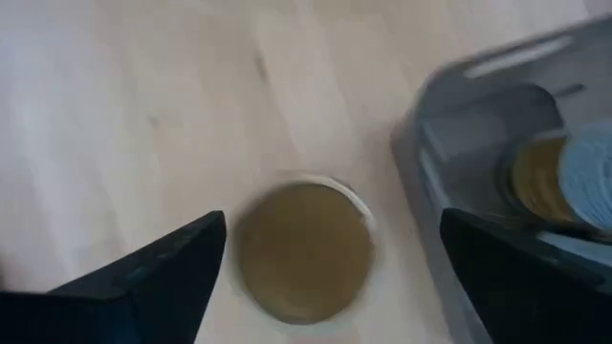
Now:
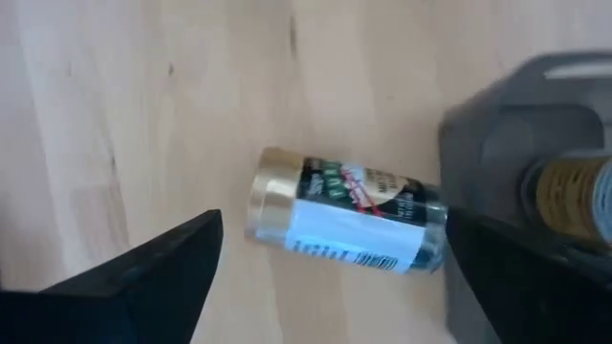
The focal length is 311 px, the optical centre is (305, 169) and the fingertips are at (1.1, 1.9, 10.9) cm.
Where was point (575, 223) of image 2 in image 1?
[553, 207]
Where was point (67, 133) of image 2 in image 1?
[67, 196]
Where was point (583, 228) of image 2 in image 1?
[562, 212]
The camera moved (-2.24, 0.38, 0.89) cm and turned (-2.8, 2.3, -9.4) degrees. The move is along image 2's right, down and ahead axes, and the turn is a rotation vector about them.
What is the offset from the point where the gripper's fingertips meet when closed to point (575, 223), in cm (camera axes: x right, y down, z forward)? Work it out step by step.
Same point in image 1: (553, 207)
Lens distortion: small
Without the rotation = (553, 207) rotated by (2.8, -2.3, 9.4) degrees = (524, 228)
Disparity in x = 524 − 575 = -51 px
Pixels from centre = 524 − 305 = 219 px
Depth = (focal length × move right − pixels from centre × move ahead) / disparity = (311 × (-2.24) − 219 × 0.89) / (-51) = (-696.64 − 194.91) / (-51) = -891.55 / (-51) = 17.5 cm
Right of the camera ≈ 15.4 cm
Down from the camera ≈ 3.1 cm
From the fingertips = (right, down, depth) − fingertips = (15.4, 3.1, 17.5) − (1.1, 1.9, 10.9) = (14.3, 1.2, 6.6) cm
Is that point where the fingertips would close? no
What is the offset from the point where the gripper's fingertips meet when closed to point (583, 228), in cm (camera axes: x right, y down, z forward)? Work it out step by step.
Same point in image 1: (562, 212)
Lens distortion: small
Without the rotation = (562, 212) rotated by (2.8, -2.3, 9.4) degrees = (531, 234)
Disparity in x = 531 − 583 = -52 px
Pixels from centre = 531 − 305 = 226 px
Depth = (focal length × move right − pixels from centre × move ahead) / disparity = (311 × (-2.24) − 226 × 0.89) / (-52) = (-696.64 − 201.14) / (-52) = -897.78 / (-52) = 17.3 cm
Right of the camera ≈ 15.7 cm
Down from the camera ≈ 3.4 cm
From the fingertips = (right, down, depth) − fingertips = (15.7, 3.4, 17.3) − (1.1, 1.9, 10.9) = (14.6, 1.5, 6.4) cm
Is that point where the fingertips would close? no
